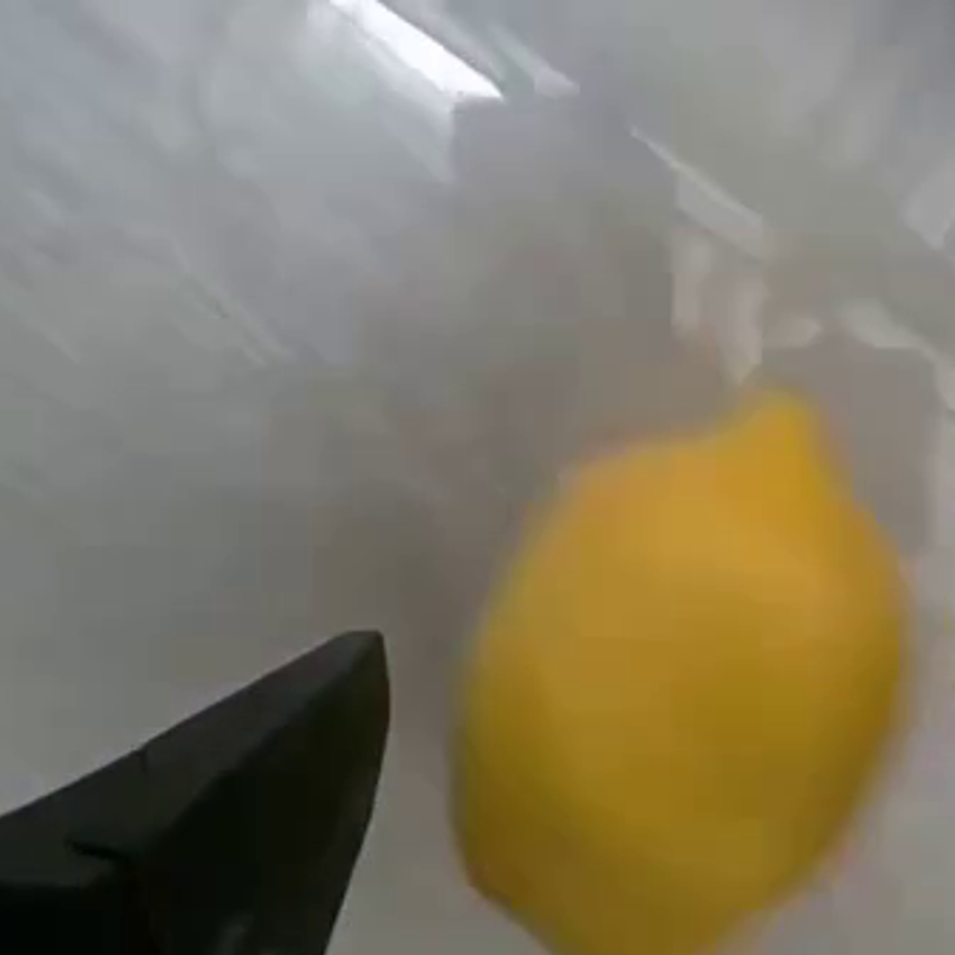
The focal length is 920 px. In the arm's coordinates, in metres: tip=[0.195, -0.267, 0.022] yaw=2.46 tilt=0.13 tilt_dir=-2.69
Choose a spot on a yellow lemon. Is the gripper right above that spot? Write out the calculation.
Yellow lemon: at (683, 683)
Going straight down, the gripper lands at: (672, 665)
Gap right in the picture: about 0.001 m
Gap up in the picture: about -0.003 m
Picture right, in the arm's axes = (cos(yaw), sin(yaw)) = (cos(2.46), sin(2.46)) = (-0.777, 0.630)
Picture up, in the arm's axes = (-sin(yaw), cos(yaw)) = (-0.630, -0.777)
Move = gap right * picture right + gap up * picture up = 0.001 * (-0.777, 0.630) + (-0.003) * (-0.630, -0.777) = (0.001, 0.003) m
Goal = tip + move = (0.195, -0.267) + (0.001, 0.003) = (0.196, -0.264) m
Distance to move = sqrt(0.001^2 + 0.003^2) = 0.003 m
Lined up (within 0.02 m)? 0.003 < 0.02, so yes
